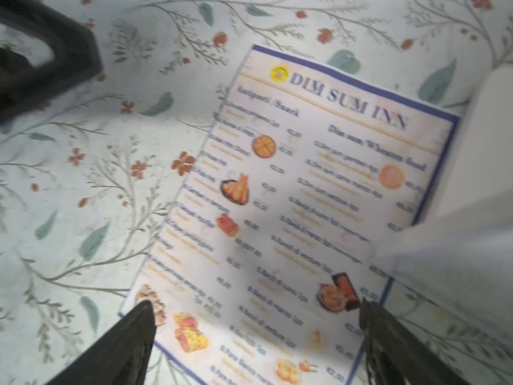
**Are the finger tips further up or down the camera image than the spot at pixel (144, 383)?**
up

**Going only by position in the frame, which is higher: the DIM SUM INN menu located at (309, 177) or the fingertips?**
the DIM SUM INN menu located at (309, 177)

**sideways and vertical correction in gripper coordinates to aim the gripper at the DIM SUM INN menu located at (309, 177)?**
1.1 in to the right; 1.0 in up

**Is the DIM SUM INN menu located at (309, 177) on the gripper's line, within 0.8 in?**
no

